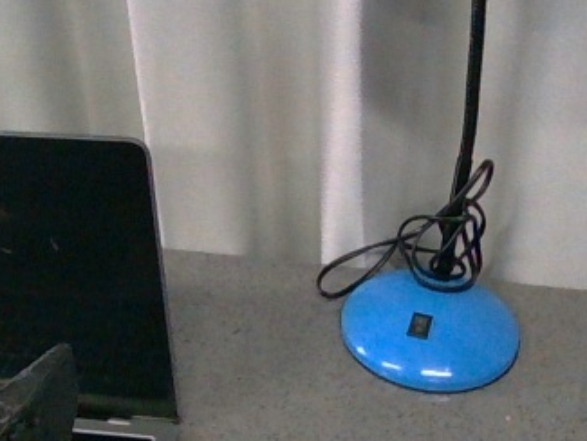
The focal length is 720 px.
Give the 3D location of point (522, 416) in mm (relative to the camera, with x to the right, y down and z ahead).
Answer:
(158, 134, 494)

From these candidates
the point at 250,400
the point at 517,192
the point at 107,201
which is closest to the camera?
the point at 107,201

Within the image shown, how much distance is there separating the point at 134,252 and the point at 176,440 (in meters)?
0.14

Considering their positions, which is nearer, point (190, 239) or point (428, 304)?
point (428, 304)

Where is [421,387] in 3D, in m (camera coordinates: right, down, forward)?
(0.091, 0.118, 0.512)

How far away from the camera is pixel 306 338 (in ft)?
1.85

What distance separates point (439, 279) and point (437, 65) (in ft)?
0.55

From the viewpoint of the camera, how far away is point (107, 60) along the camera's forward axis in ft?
2.04

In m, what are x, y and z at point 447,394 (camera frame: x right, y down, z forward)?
(0.109, 0.124, 0.512)

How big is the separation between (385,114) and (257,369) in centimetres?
22.2

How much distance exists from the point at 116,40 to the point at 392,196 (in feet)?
0.89

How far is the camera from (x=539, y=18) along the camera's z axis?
1.671 feet

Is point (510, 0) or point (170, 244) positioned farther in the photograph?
point (170, 244)

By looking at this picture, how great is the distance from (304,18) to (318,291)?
0.23 metres

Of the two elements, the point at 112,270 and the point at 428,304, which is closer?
the point at 112,270

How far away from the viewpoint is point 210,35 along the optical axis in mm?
557

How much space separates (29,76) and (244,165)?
0.644 feet

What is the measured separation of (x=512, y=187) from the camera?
1.920 feet

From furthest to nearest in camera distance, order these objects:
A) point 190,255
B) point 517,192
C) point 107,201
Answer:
point 190,255
point 517,192
point 107,201

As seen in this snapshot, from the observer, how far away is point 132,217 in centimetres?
39.2

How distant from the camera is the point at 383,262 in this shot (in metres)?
0.62

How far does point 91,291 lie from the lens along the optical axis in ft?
1.39

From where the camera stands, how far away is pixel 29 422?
8.6 centimetres
